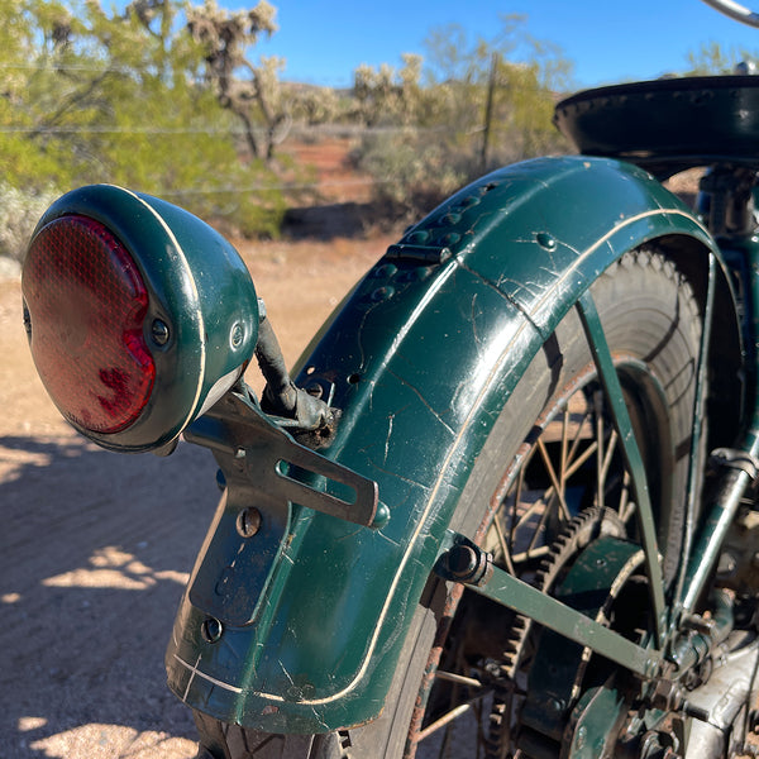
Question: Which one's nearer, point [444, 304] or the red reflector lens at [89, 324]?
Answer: the red reflector lens at [89, 324]

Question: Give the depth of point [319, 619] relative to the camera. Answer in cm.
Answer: 61.2 centimeters

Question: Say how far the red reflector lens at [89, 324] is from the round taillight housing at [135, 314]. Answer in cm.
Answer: 2.6 centimeters

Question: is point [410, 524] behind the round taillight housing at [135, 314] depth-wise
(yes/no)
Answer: yes

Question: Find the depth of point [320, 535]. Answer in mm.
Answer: 624 millimeters

